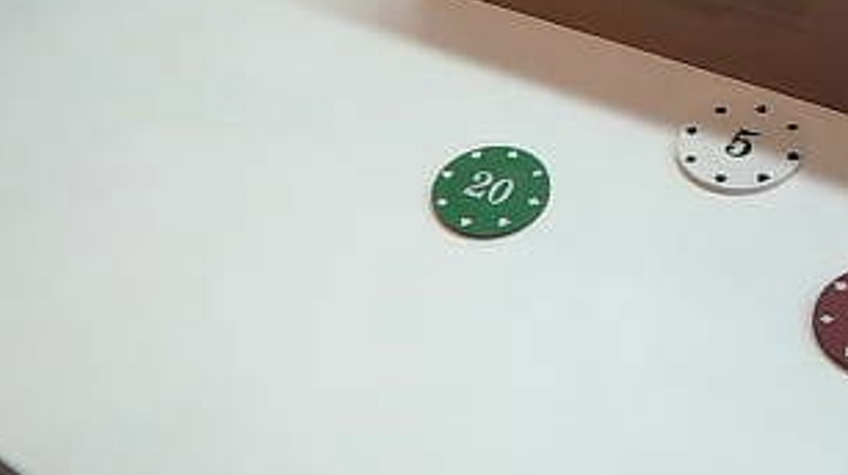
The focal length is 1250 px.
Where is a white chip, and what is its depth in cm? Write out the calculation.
Location: (741, 147)
Endpoints: (677, 153), (801, 141)
Apparent span = sqrt((801 - 677)^2 + (153 - 141)^2) = 125 px
Physical span ≈ 3.7 cm
Depth = focal length * physical span / apparent span = 1250 * 3.7 / 125 = 37.0 cm
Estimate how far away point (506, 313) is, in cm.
38.1
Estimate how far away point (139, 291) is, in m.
0.42
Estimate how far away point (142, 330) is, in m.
0.41
